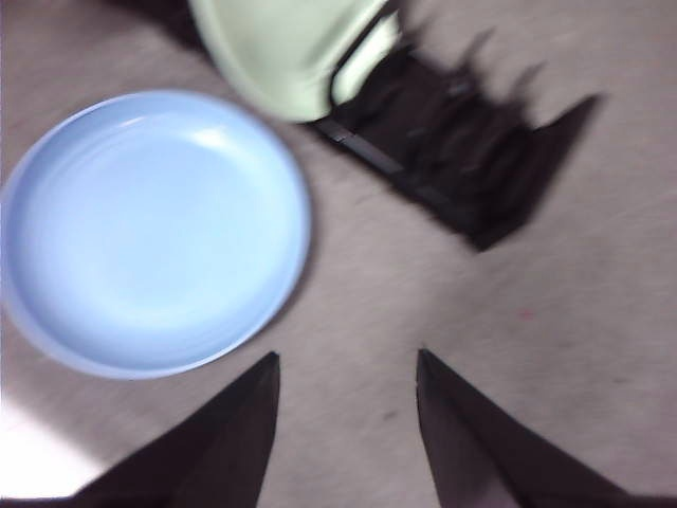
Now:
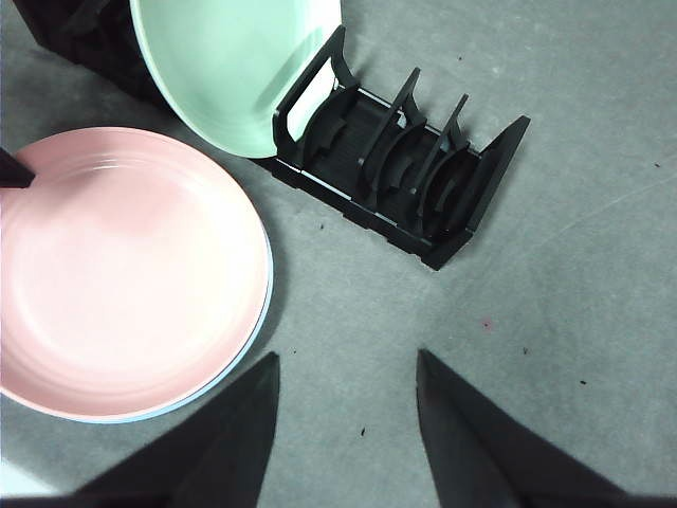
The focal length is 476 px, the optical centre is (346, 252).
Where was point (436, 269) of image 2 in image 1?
[480, 251]
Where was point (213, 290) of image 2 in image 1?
[247, 258]
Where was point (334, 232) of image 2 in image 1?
[377, 205]
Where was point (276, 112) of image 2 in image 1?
[326, 71]
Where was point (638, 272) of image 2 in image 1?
out of view
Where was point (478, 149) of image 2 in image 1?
[535, 124]
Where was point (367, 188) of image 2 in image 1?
[414, 162]
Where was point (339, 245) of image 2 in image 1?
[379, 219]
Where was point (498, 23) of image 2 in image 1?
out of view
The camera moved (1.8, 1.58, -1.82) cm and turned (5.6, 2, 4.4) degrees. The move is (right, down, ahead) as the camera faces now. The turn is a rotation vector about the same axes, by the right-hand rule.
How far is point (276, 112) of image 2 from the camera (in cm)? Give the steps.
In image 1: (326, 71)
Lens distortion: small
Without the rotation = (326, 71) rotated by (-5.6, -2, -4.4) degrees = (299, 125)
Shift in x = 299 - 276 = 23 px
Pixels from centre = 299 - 346 = -47 px
Depth = (focal length * move right - pixels from centre * move ahead) / shift = (476 * 1.8 - (-47) * (-1.82)) / 23 = (856.8 - 85.54) / 23 = 771.26 / 23 = 33.5 cm
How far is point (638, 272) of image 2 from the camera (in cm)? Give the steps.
In image 1: out of view, so can't triangulate
Depth ≈ 43.4 cm
